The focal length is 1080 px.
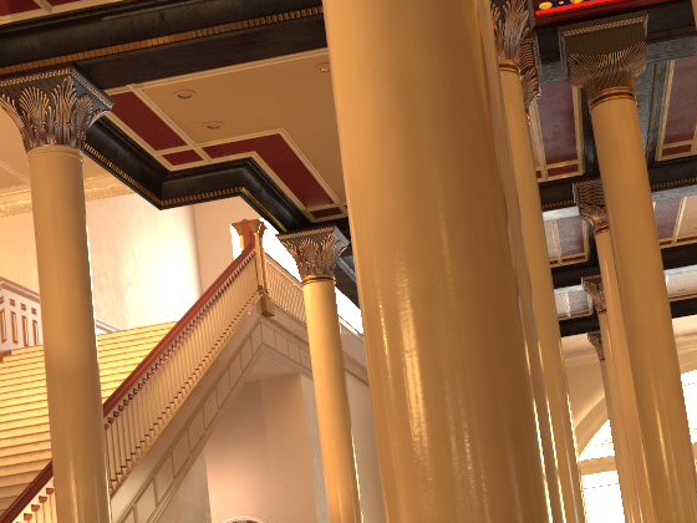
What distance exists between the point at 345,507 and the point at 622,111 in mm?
5263

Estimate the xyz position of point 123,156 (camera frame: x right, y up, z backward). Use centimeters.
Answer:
(-196, 90, -1019)

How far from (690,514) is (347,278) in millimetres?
7396

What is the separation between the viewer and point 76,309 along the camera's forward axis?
308 inches

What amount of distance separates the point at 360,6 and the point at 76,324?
5734 millimetres

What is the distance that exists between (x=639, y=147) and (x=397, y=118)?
6070 millimetres

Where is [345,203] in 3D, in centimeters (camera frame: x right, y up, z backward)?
(-2, 62, -1223)

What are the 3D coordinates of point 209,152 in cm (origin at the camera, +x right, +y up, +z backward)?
(-126, 98, -1057)

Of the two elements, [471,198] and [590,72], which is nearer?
[471,198]

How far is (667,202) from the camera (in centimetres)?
1347

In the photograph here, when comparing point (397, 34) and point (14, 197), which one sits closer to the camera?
point (397, 34)

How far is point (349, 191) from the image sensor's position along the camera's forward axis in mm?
2423

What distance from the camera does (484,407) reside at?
2.16 m

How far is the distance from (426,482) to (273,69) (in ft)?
23.9

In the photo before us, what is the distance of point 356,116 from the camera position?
2398 millimetres

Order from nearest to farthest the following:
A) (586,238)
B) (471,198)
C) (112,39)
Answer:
(471,198), (112,39), (586,238)

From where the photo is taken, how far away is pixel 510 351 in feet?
7.32

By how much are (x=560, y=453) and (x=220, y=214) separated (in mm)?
20563

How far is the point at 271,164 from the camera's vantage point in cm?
1101

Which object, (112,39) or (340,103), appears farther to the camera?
(112,39)

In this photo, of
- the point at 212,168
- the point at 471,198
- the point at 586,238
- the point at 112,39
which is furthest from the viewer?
the point at 586,238

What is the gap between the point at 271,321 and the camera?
1747 cm

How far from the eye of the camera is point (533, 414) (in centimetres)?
225
